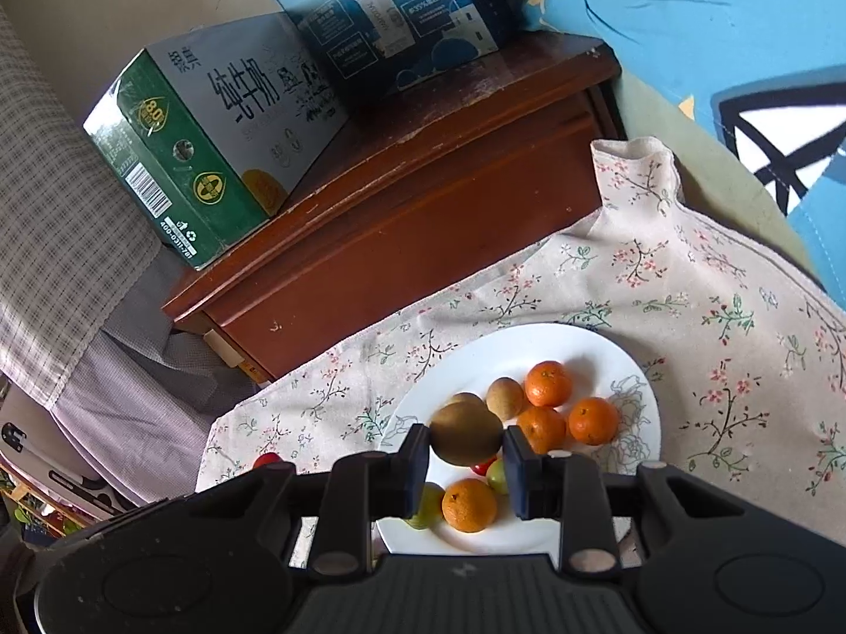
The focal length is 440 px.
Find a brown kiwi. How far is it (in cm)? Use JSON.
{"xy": [466, 432], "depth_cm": 13.8}
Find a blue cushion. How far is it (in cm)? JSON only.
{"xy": [791, 85], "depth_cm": 11.2}
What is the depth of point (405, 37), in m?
0.45
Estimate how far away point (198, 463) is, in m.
0.62
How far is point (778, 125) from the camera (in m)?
0.13
